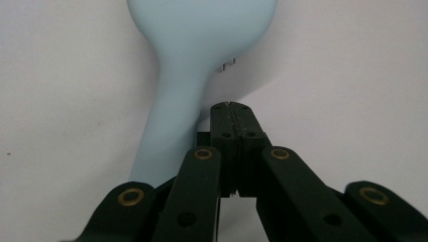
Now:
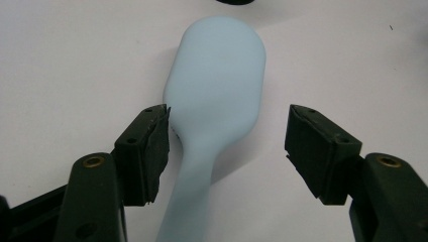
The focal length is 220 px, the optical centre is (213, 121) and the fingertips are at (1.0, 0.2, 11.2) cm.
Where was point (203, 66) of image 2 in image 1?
out of view
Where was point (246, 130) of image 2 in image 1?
[252, 39]
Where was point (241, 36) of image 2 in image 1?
out of view
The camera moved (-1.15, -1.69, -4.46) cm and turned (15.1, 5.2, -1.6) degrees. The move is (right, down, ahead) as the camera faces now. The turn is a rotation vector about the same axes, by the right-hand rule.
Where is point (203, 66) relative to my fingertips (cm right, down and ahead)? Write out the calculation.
In image 1: out of view, so can't triangulate
Estimated depth ≈ 16.5 cm
Right of the camera = (x - centre x) · depth / focal length = (203 - 213) · 16.5 / 220 = -0.8 cm
Down from the camera = (y - centre y) · depth / focal length = (66 - 121) · 16.5 / 220 = -4.1 cm
From the fingertips = (right, down, depth) - fingertips = (-0.8, -4.1, 16.5) - (1.0, 0.2, 11.2) = (-1.8, -4.3, 5.3) cm
If I closed now, would that point be between the fingertips? no
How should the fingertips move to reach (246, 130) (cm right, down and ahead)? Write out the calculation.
In image 1: (252, 39)
Lens distortion: small
Without the rotation = (252, 39) rotated by (-15.1, -5.2, 1.6) degrees = (231, 102)
Shift in y = 102 - 130 = -28 px
Pixels from centre = 102 - 121 = -19 px
Depth = (focal length · move down - pixels from centre · move ahead) / shift = (220 · (-1.69) - (-19) · (-4.46)) / (-28) = (-371.8 - 84.74) / (-28) = -456.54 / (-28) = 16.3 cm
Right of the camera = (x - centre x) · depth / focal length = (246 - 213) · 16.3 / 220 = 2.4 cm
Down from the camera = (y - centre y) · depth / focal length = (130 - 121) · 16.3 / 220 = 0.7 cm
From the fingertips = (right, down, depth) - fingertips = (2.4, 0.7, 16.3) - (1.0, 0.2, 11.2) = (1.4, 0.5, 5.1) cm
If I closed now, would that point be between the fingertips? no
